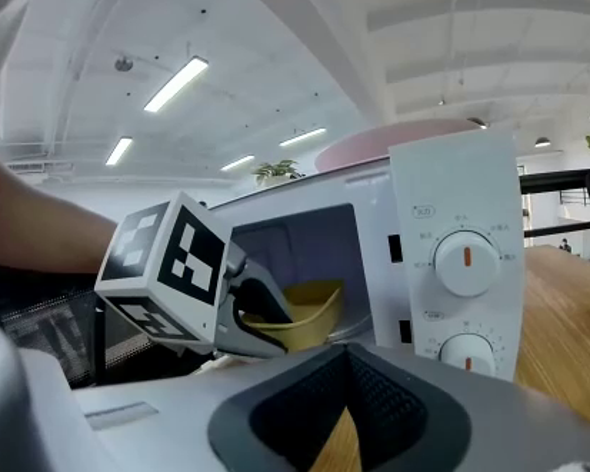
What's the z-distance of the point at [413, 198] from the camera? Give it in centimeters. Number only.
12.0
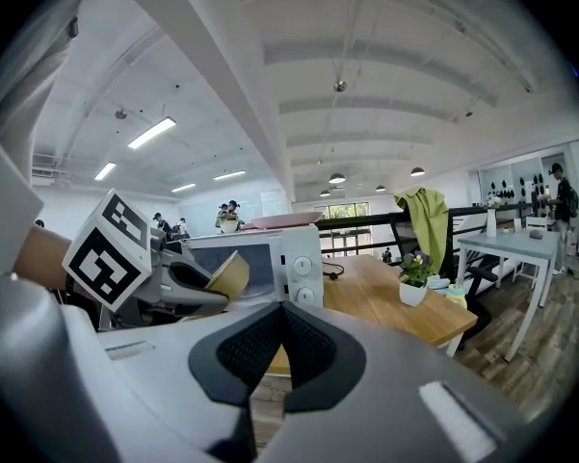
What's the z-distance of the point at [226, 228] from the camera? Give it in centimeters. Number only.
49.8
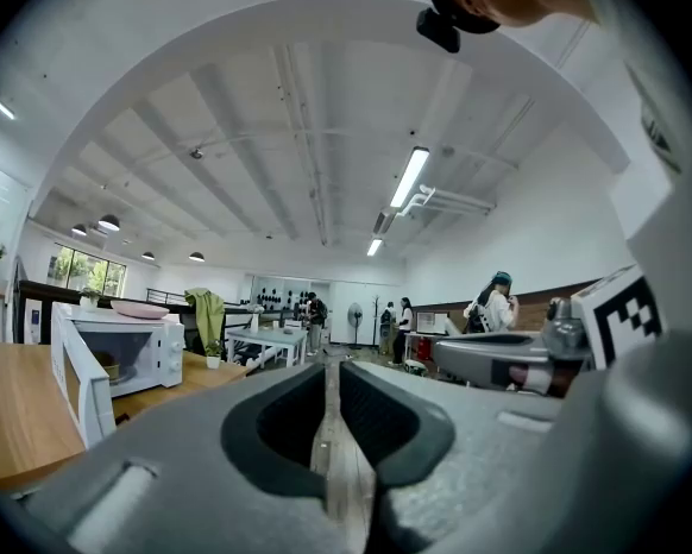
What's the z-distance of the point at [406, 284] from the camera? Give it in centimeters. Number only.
551.3
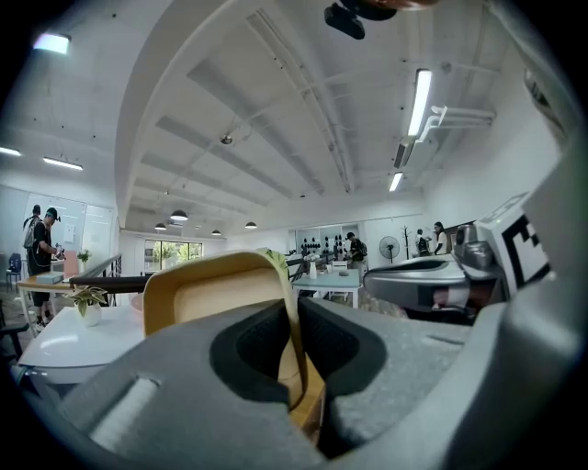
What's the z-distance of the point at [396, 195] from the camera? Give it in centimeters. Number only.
418.6
